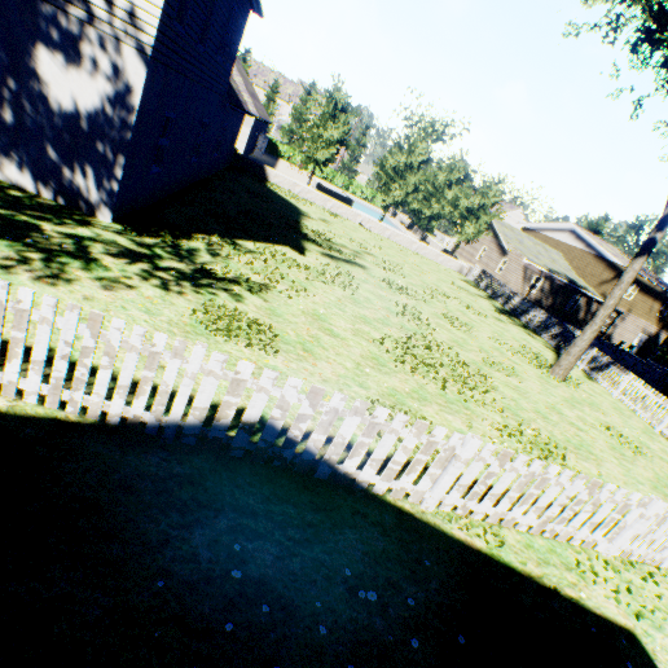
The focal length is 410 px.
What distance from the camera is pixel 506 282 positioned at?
1521 inches

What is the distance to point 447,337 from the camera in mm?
14278

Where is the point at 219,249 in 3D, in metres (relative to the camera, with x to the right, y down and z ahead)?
(-3.11, -2.31, 11.70)

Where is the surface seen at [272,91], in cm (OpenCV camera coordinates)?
(-997, -4037, 7137)

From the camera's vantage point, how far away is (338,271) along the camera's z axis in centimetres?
1568

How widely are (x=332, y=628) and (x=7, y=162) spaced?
10.7 m

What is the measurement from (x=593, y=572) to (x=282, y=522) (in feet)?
16.1

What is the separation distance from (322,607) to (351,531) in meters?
1.03

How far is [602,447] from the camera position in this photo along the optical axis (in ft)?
36.8

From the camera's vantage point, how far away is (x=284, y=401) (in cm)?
463

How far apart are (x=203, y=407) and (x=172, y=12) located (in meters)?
8.70

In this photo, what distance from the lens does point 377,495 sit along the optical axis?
544 cm

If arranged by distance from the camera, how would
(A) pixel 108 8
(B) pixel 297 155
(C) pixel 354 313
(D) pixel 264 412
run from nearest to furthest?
(D) pixel 264 412
(A) pixel 108 8
(C) pixel 354 313
(B) pixel 297 155

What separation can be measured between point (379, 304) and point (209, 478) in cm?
1031

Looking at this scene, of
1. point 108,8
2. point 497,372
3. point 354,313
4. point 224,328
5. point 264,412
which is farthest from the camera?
point 497,372

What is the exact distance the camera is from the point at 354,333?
10508 mm

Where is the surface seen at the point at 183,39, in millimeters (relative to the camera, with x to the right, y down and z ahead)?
(-3463, -6828, 10106)

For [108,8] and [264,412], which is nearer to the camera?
[264,412]

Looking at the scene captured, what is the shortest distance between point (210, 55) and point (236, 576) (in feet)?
47.2

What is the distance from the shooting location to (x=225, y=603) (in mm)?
3439

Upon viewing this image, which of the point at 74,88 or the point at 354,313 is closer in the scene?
the point at 74,88

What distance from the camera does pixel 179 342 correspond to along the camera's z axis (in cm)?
423

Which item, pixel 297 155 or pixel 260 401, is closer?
pixel 260 401
